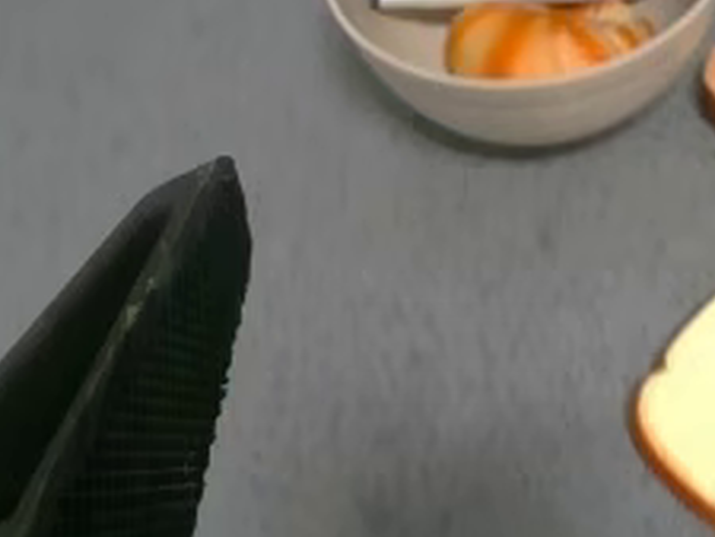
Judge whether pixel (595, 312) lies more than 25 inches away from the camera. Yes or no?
No.

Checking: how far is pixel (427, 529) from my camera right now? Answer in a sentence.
Along the camera's viewing axis, pixel (427, 529) is 43.8 centimetres out.

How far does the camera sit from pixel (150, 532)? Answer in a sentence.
Measured from the camera, pixel (150, 532) is 9.5 centimetres away.

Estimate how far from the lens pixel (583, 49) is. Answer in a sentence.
The depth of pixel (583, 49) is 48.7 centimetres.

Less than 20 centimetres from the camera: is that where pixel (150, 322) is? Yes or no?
Yes.

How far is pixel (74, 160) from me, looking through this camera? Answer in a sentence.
Pixel (74, 160) sits 60.1 centimetres from the camera.

